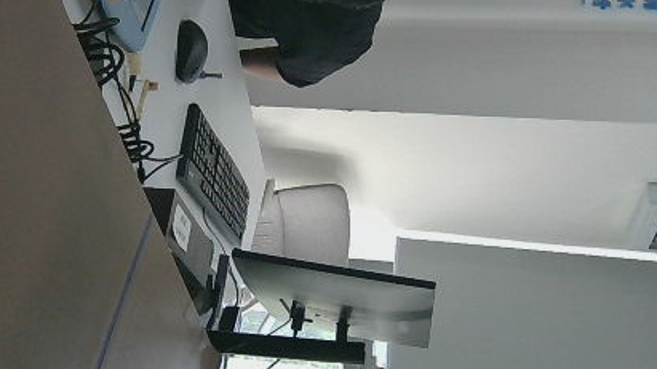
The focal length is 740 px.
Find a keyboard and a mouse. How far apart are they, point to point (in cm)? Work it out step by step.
Keyboard: pixel (208, 171), depth ≈ 140.4 cm
Mouse: pixel (191, 48), depth ≈ 124.4 cm
Gap in the image plane ≈ 19.8 cm
Depth gap = 140.4 - 124.4 = 16.0 cm
Straight-line distance = √(gap in the image plane² + depth gap²) = √(19.8² + 16.0²) = 25.5 cm
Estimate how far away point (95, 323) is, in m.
0.778
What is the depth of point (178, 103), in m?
1.271
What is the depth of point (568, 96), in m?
2.354
